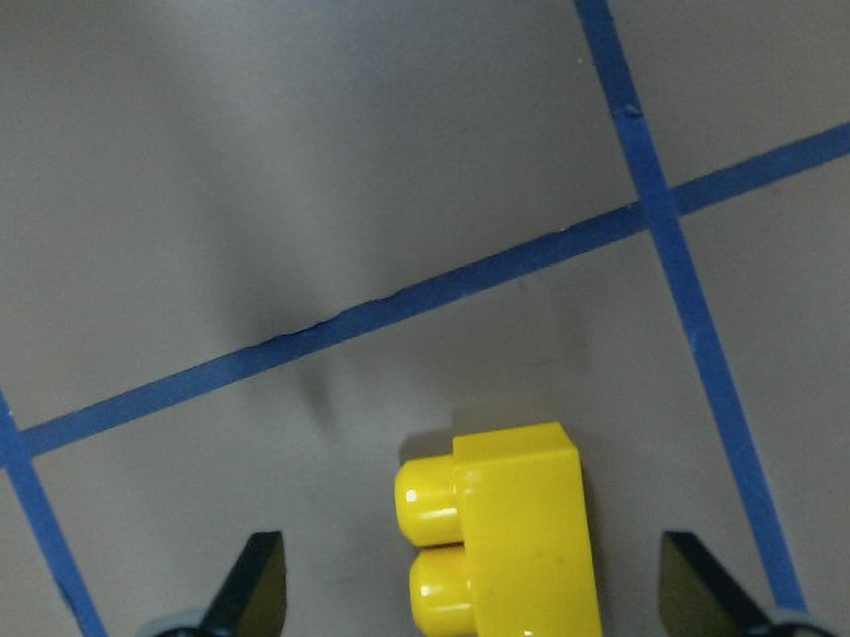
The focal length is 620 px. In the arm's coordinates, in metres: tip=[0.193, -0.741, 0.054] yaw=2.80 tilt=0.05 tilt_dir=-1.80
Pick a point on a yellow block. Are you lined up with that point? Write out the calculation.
Yellow block: at (498, 531)
Spot straight below the gripper: (470, 503)
Gap right in the image ≈ 0.008 m
Gap up in the image ≈ -0.009 m
Image right, in the arm's axes = (cos(yaw), sin(yaw)) = (cos(2.80), sin(2.80)) = (-0.942, 0.335)
Image up, in the arm's axes = (-sin(yaw), cos(yaw)) = (-0.335, -0.942)
Move = gap right * image right + gap up * image up = 0.008 * (-0.942, 0.335) + (-0.009) * (-0.335, -0.942) = (-0.005, 0.011) m
Target = tip + move = (0.193, -0.741) + (-0.005, 0.011) = (0.188, -0.730) m
Length of the move = sqrt((-0.005)^2 + 0.011^2) = 0.012 m
Lined up (within 0.02 m)? 0.012 < 0.02, so yes
